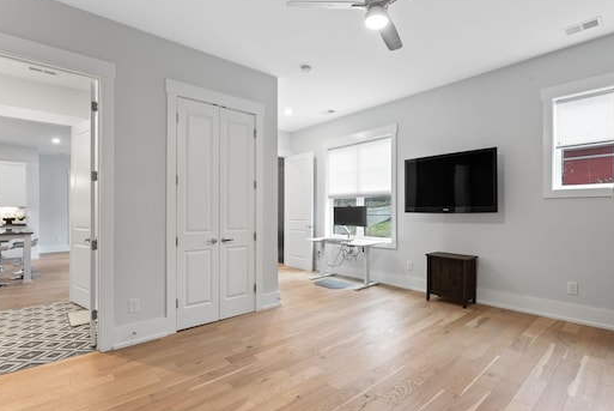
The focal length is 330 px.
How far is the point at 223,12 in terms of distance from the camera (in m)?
3.00

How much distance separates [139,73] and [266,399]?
10.2 ft

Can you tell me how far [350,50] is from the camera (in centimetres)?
361

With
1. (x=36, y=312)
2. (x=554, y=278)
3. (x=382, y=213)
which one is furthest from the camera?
(x=382, y=213)

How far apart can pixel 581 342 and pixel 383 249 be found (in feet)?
9.54

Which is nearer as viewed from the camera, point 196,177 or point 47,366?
point 47,366

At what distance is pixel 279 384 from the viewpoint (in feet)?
7.73

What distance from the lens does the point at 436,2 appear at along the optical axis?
2.69 meters

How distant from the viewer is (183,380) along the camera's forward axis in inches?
98.0

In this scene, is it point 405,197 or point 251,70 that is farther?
point 405,197

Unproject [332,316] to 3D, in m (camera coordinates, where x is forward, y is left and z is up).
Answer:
(3.75, -0.31, -1.29)

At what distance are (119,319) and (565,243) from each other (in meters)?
4.62

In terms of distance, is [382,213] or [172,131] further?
[382,213]

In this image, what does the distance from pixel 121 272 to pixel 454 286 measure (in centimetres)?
370

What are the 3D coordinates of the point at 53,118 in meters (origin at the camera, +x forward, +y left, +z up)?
(4.72, 3.35, 1.16)

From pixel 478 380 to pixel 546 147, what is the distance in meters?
2.72

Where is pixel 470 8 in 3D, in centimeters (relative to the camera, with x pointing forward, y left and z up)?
(274, -144, 171)

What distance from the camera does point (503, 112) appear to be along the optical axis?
12.7 ft

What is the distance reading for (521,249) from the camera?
3.70 m

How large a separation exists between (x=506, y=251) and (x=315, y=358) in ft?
9.01

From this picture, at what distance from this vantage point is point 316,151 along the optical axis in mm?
6667

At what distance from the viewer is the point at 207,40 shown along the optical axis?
3.48 meters

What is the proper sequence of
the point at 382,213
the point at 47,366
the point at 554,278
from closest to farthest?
1. the point at 47,366
2. the point at 554,278
3. the point at 382,213
